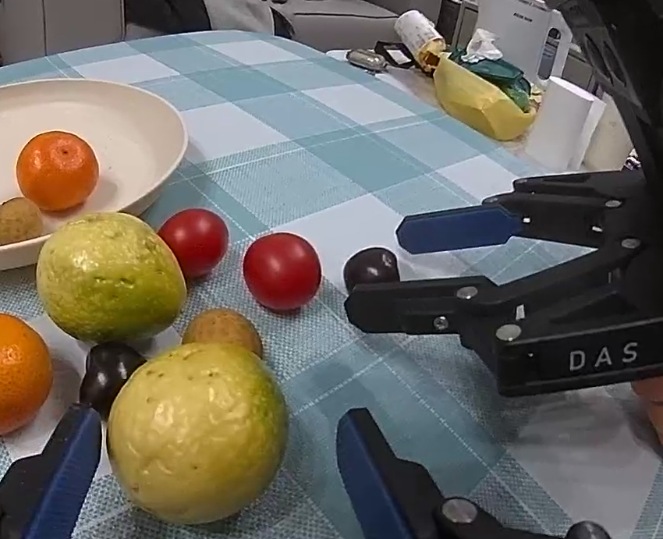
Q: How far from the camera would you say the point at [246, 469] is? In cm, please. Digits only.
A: 12.5
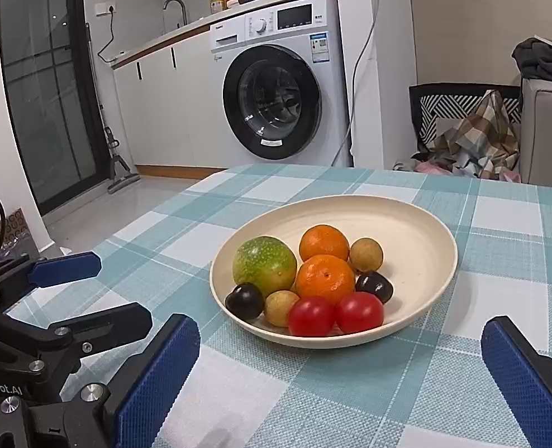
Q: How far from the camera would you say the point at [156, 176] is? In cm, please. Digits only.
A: 264.2
